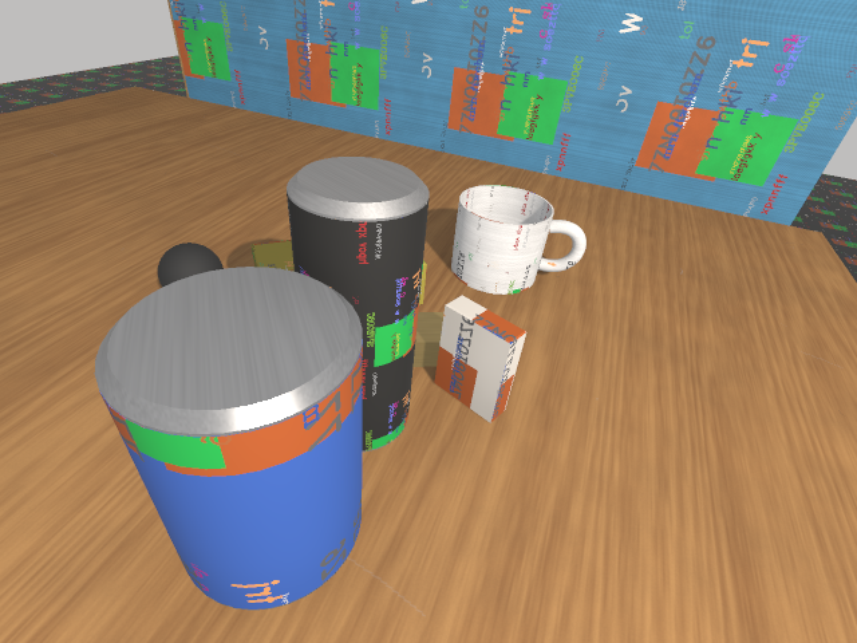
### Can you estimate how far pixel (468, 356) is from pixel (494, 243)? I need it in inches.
5

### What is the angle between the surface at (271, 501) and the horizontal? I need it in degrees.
90

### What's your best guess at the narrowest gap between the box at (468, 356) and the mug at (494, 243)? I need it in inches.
4

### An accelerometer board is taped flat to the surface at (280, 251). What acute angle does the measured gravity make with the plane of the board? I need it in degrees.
90

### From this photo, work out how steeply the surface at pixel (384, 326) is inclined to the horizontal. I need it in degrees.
90

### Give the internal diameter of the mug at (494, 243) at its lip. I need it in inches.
3

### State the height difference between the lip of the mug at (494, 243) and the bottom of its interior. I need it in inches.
2

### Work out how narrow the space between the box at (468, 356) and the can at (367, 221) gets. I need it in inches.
1

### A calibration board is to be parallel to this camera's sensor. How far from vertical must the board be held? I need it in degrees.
38

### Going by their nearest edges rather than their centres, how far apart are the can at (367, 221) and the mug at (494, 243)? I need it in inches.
5

